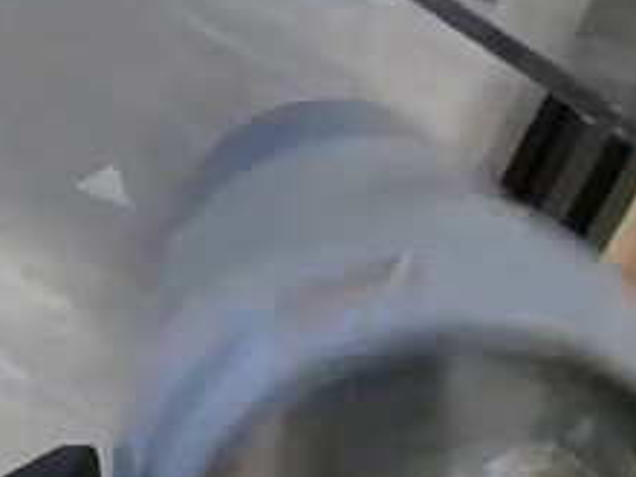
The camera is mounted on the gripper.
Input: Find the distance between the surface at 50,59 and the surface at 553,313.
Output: 5.1 in
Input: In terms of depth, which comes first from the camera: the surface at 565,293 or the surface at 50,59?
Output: the surface at 565,293
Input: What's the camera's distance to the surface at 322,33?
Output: 7.8 in
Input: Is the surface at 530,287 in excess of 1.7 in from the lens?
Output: yes
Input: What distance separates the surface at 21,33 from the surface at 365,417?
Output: 5.1 in
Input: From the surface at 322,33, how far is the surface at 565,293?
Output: 4.7 in
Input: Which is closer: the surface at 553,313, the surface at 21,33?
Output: the surface at 553,313
